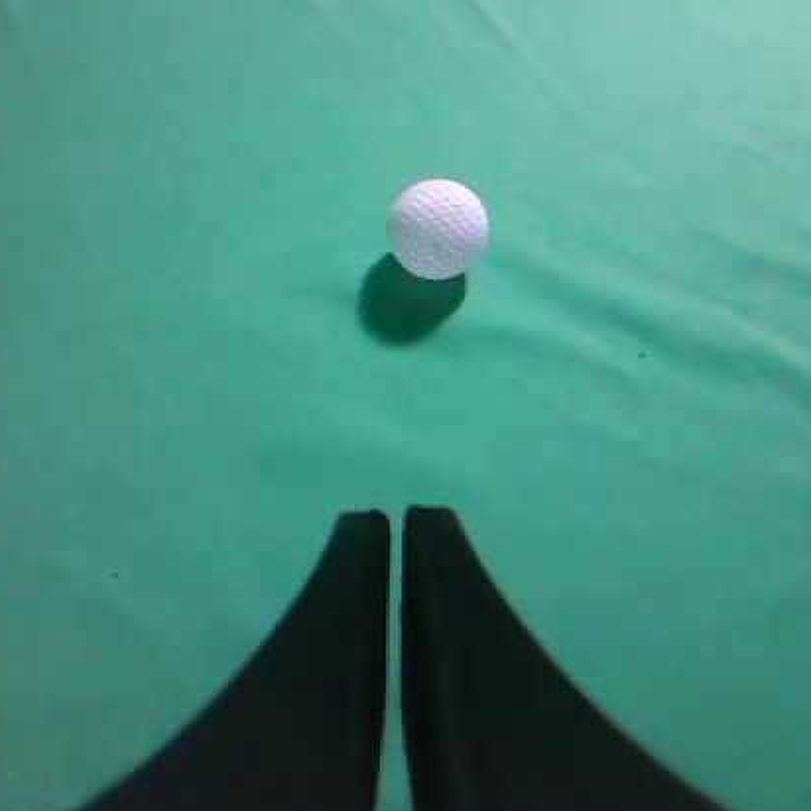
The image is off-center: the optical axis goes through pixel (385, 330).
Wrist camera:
What is the position of the pale textured ball in cm, measured from the camera along the axes x right, y down, z forward?
2.0, -3.9, 36.4
